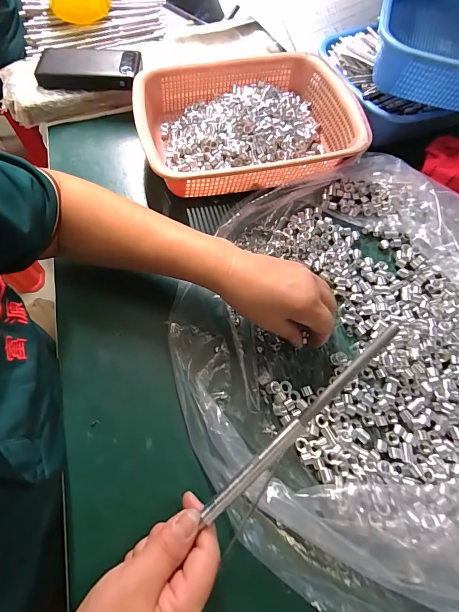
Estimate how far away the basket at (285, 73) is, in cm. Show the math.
Edge pixels: (138, 138), (363, 109)
Actual size ≈ 32.0 cm
Size in pixels = √((363 - 138)² + (138 - 109)²) = 227 px
Focal length ≈ 350 px
Distance = focal length × actual size / size in pixels = 350 × 32.0 / 227 = 49.3 cm
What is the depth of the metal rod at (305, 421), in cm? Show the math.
Edge pixels: (201, 523), (398, 327)
Actual size ≈ 20.5 cm
Size in pixels = √((398 - 201)² + (523 - 327)²) = 278 px
Distance = focal length × actual size / size in pixels = 350 × 20.5 / 278 = 25.8 cm
